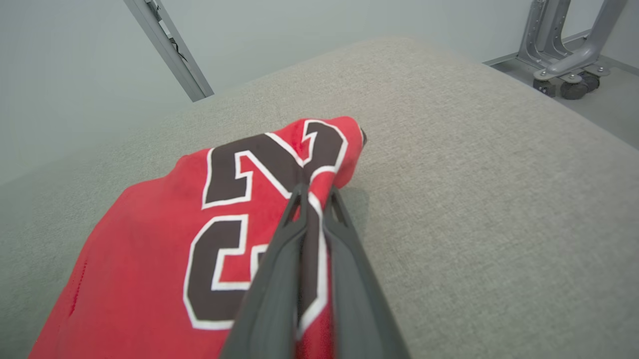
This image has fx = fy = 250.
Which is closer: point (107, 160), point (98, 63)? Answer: point (107, 160)
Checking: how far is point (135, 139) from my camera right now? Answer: 33.7 cm
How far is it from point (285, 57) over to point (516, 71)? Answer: 72.4 cm
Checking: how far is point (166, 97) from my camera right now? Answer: 64.1 cm
